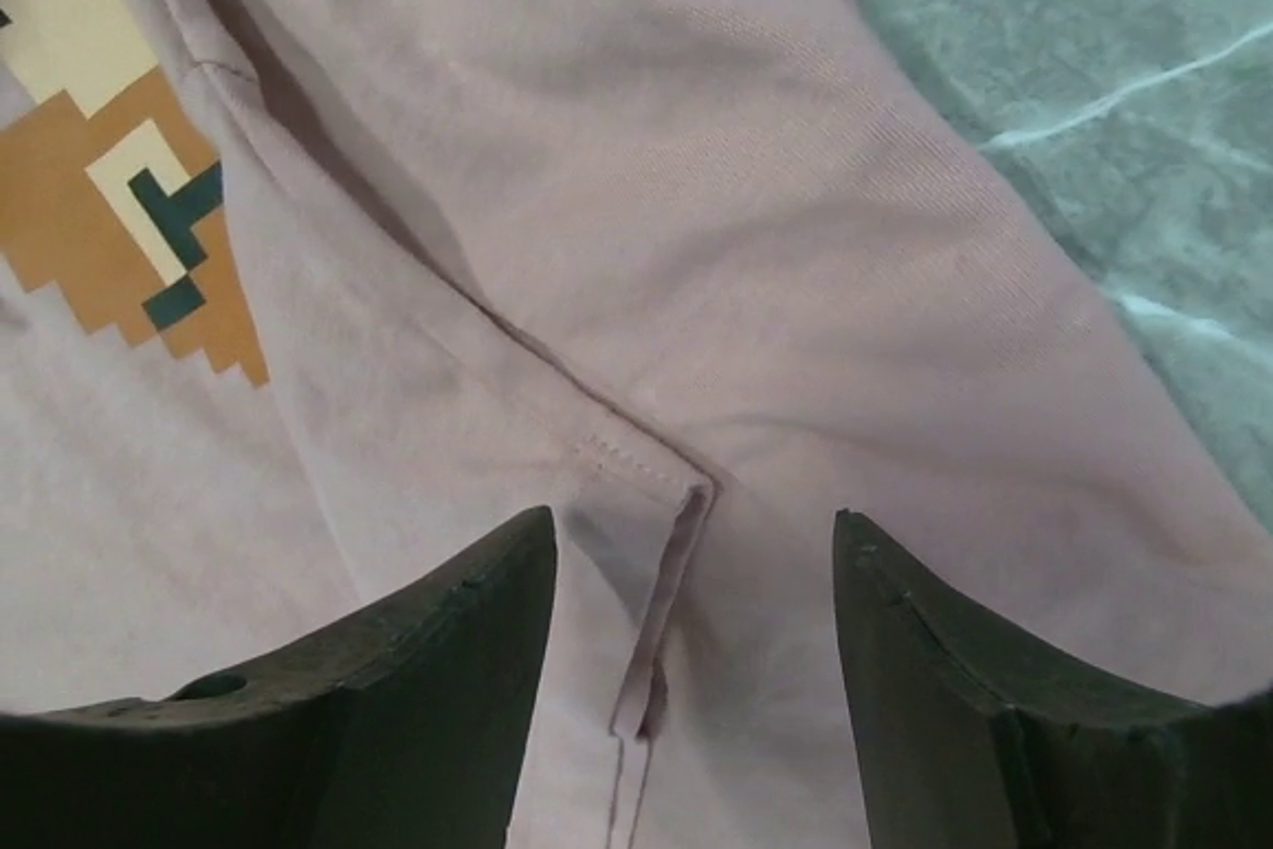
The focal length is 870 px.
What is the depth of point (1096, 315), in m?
0.15
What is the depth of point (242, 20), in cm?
16.6
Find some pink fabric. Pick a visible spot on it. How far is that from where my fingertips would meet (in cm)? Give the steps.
Where the fingertips would meet: at (689, 532), depth ≈ 14.9 cm
Pink fabric: at (607, 236), depth ≈ 15.8 cm
Forward = object depth - fingertip depth = 15.8 - 14.9 = 0.9 cm
Right of the fingertips ≈ -1.5 cm
Down from the fingertips ≈ -5.3 cm
Straight-line distance = √(forward² + right² + down²) = √(0.9² + (-1.5)² + (-5.3)²) = 5.6 cm
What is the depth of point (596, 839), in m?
0.20
